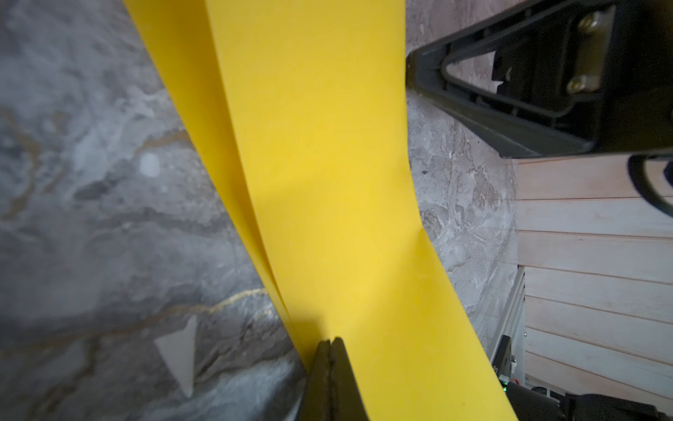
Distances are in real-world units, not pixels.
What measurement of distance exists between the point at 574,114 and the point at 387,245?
0.095 metres

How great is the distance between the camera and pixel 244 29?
65 mm

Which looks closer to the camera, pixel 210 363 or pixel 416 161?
pixel 210 363

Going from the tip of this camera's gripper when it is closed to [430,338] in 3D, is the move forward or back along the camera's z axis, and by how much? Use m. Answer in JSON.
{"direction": "forward", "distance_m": 0.044}

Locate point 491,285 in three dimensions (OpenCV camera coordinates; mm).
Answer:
(206, 86, 303)

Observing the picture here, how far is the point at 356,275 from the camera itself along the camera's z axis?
0.107 metres

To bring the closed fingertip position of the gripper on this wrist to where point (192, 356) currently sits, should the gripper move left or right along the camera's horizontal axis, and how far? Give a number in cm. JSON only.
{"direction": "left", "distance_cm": 3.8}

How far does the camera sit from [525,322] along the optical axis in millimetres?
543

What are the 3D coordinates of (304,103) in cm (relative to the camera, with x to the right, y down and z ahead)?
(-0.9, -3.6, 8.1)

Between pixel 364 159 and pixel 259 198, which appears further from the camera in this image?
pixel 364 159

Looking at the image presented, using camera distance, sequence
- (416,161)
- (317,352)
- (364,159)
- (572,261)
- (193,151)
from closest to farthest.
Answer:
(193,151) → (317,352) → (364,159) → (416,161) → (572,261)

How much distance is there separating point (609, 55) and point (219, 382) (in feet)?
0.564

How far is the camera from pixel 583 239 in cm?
44.0

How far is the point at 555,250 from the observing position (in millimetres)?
472

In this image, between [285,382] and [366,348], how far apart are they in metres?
0.041

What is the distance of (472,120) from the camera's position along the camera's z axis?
11.1 cm

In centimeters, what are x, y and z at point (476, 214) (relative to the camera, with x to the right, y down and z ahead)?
(15.3, 0.0, 24.8)

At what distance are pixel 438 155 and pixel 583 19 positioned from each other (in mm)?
89

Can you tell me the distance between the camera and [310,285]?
9.0 cm

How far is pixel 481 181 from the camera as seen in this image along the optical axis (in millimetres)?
257

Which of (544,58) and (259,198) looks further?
(544,58)

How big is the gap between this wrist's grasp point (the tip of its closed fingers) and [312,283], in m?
0.027

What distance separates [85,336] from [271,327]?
0.046 meters

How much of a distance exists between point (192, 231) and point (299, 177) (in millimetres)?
37

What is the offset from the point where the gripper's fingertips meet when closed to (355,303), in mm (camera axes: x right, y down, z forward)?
(11, -12, 12)

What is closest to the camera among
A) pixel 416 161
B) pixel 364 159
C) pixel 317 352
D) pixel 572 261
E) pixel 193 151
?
pixel 193 151

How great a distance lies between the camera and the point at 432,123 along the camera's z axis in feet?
0.537
